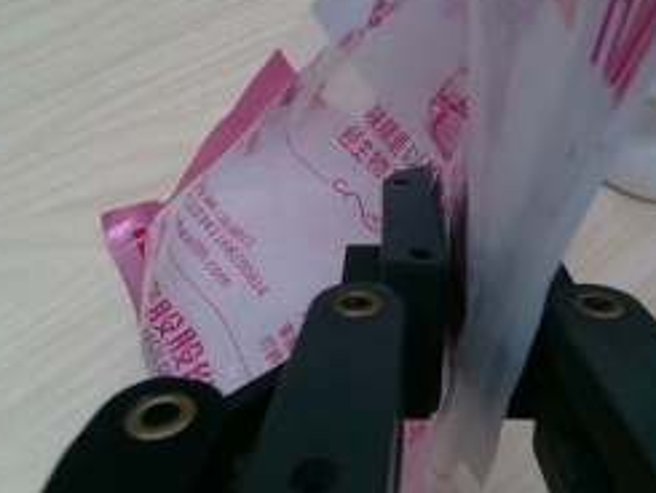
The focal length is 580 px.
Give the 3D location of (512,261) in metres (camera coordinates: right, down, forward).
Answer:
(0.023, 0.002, 0.071)

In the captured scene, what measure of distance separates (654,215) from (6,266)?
0.23 meters

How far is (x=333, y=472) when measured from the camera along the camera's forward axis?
0.05m

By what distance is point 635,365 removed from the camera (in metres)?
0.06

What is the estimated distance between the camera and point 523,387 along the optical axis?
77mm

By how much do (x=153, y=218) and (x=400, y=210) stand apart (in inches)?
5.06

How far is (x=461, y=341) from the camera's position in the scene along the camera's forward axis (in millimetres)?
83

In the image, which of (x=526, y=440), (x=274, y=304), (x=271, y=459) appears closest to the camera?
(x=271, y=459)

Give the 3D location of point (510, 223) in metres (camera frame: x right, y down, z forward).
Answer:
(0.023, -0.003, 0.071)

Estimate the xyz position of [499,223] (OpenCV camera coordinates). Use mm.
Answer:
(22, -3, 73)

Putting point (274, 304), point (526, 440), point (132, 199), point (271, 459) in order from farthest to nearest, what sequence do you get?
1. point (132, 199)
2. point (526, 440)
3. point (274, 304)
4. point (271, 459)

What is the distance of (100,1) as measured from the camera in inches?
11.28

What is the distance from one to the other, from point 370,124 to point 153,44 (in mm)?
176

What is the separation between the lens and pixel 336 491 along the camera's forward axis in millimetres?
47

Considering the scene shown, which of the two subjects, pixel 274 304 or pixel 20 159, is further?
pixel 20 159

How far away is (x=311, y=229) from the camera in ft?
0.45

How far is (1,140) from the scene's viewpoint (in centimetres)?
23.5

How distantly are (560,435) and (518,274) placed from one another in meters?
0.02

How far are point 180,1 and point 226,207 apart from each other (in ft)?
0.61

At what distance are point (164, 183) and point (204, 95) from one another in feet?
0.16

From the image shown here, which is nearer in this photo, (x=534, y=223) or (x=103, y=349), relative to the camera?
(x=534, y=223)

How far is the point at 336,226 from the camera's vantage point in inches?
5.37

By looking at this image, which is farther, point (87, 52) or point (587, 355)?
point (87, 52)
